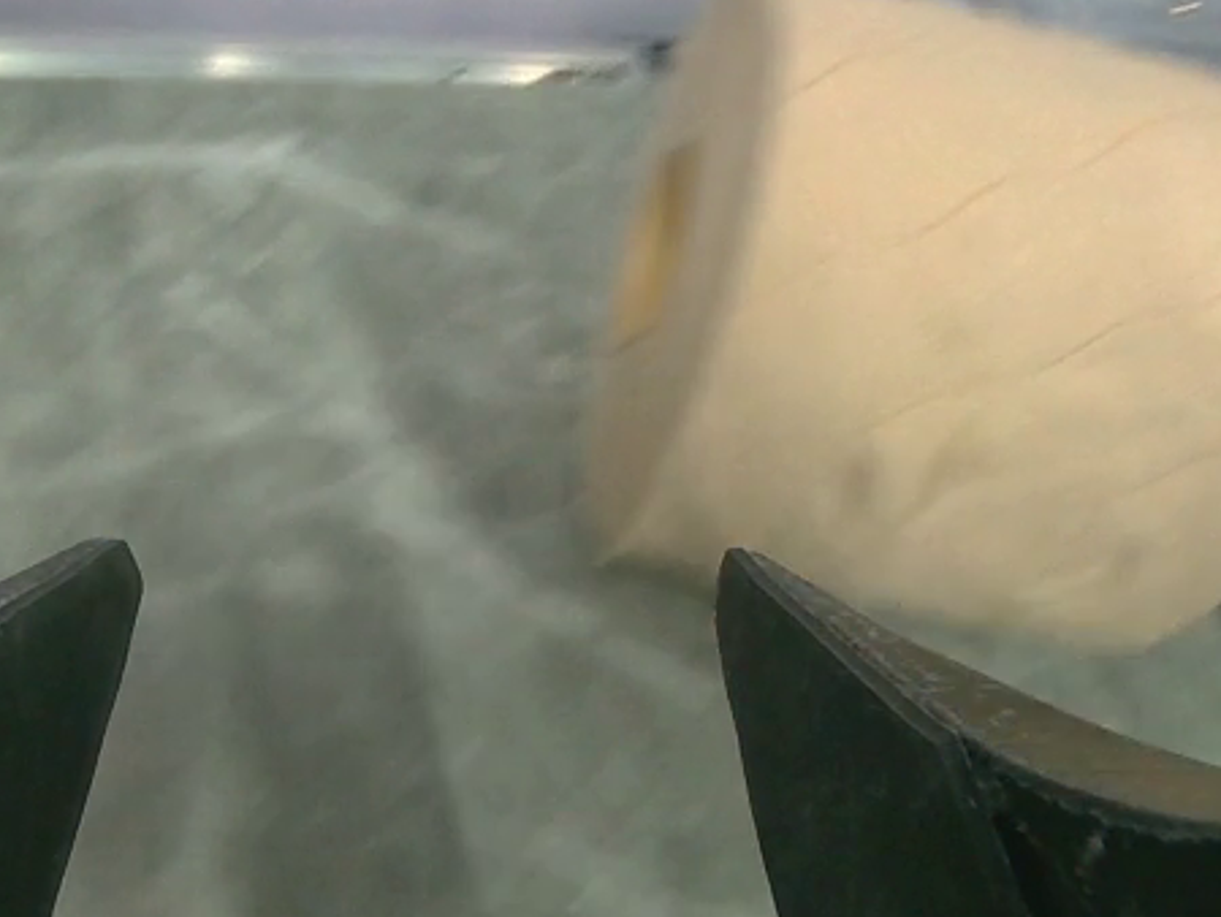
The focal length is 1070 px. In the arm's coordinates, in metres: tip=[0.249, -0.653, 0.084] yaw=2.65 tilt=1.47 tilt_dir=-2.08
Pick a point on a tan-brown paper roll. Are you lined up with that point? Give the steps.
Tan-brown paper roll: pixel (975, 313)
Where the gripper would land if lowered vertically: (416, 741)
Offset right in the picture ~ 0.074 m
Offset up in the picture ~ 0.040 m
Picture right, in the arm's axes = (cos(yaw), sin(yaw)) = (cos(2.65), sin(2.65)) = (-0.882, 0.472)
Picture up, in the arm's axes = (-sin(yaw), cos(yaw)) = (-0.472, -0.882)
Move = offset right * picture right + offset up * picture up = 0.074 * (-0.882, 0.472) + 0.040 * (-0.472, -0.882) = (-0.084, 0.000) m
Target = tip + move = (0.249, -0.653) + (-0.084, 0.000) = (0.165, -0.653) m
Length of the move = sqrt((-0.084)**2 + 0.000**2) = 0.084 m
Lined up (within 0.02 m)? 0.084 >= 0.02, so no
